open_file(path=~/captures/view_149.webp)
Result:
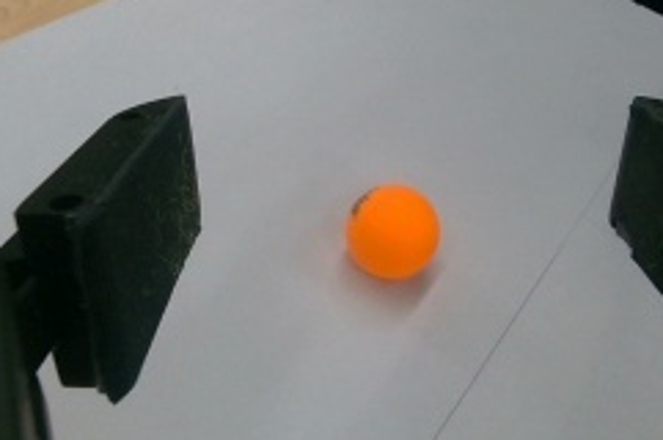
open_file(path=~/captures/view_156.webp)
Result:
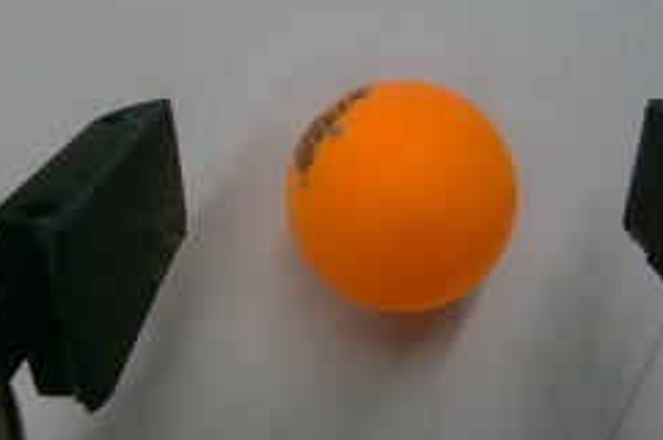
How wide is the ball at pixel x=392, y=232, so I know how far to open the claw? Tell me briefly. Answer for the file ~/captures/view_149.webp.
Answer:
A gripper closing on the ball at pixel x=392, y=232 needs an opening of about 0.040 m.
